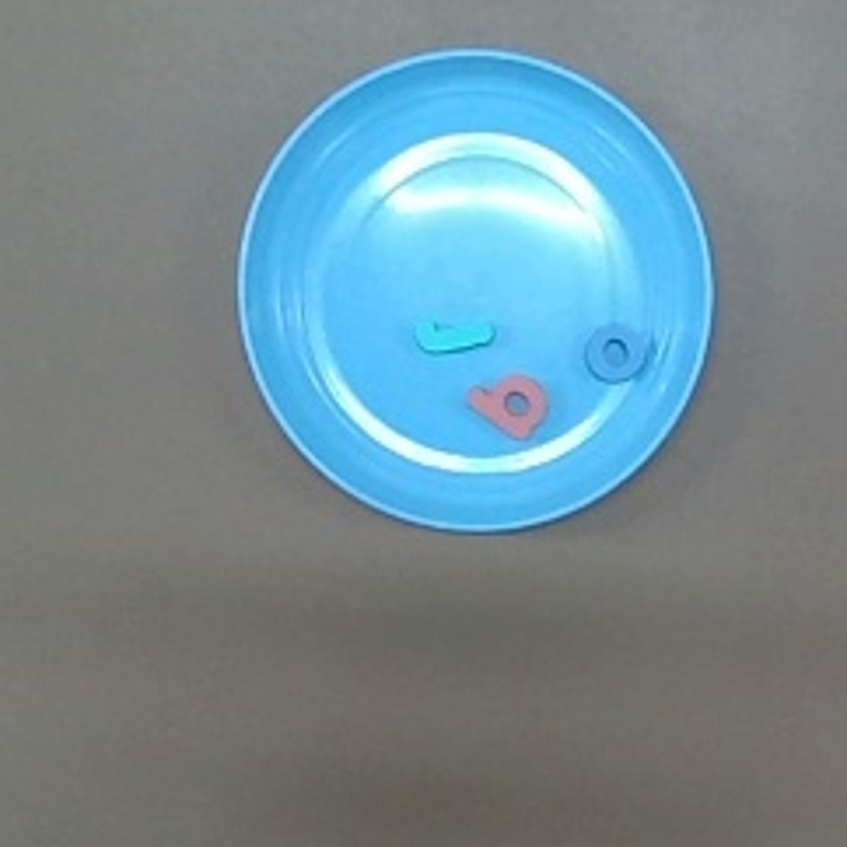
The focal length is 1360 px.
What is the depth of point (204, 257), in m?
0.584
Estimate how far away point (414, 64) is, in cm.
54.5
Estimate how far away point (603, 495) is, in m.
0.581
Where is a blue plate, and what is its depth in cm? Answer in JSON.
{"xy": [348, 376], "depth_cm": 58.6}
